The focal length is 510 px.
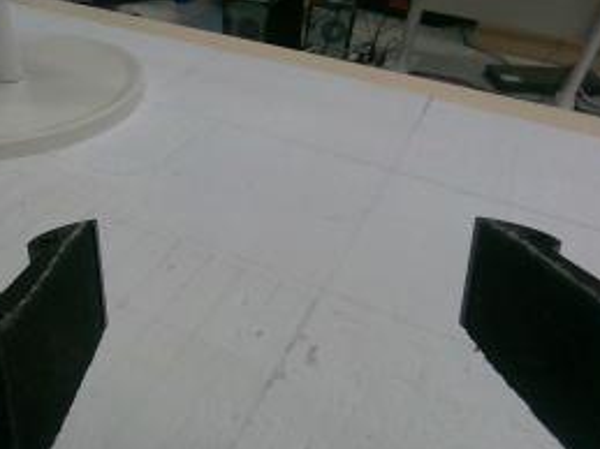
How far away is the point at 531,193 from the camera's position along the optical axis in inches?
13.22

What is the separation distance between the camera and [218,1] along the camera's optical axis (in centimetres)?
286.9

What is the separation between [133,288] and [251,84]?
0.813 ft

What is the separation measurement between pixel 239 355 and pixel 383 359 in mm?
61

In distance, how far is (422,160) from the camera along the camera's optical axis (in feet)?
1.160

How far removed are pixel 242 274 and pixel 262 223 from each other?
4.3cm

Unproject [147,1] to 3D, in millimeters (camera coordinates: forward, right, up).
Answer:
(2757, -865, 1263)

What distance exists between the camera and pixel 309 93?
42.3 cm

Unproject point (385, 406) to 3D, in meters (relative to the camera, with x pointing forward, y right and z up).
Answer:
(0.202, 0.033, -0.071)

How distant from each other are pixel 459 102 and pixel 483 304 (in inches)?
14.27

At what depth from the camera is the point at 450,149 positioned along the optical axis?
0.371 meters

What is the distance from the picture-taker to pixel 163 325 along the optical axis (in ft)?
0.717

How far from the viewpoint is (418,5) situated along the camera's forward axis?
191.4 cm

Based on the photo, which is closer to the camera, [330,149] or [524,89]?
[330,149]

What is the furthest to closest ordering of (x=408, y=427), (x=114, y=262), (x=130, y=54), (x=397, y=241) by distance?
(x=130, y=54) > (x=397, y=241) > (x=114, y=262) > (x=408, y=427)

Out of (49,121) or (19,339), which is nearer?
(19,339)

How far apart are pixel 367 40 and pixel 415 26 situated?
1.487ft

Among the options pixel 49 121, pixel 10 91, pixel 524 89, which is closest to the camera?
pixel 49 121

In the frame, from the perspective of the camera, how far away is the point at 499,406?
209 millimetres

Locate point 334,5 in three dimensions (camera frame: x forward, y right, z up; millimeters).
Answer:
(1723, 109, 733)

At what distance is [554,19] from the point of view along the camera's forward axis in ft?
5.850

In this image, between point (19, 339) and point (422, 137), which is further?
point (422, 137)

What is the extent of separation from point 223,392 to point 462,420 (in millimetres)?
92
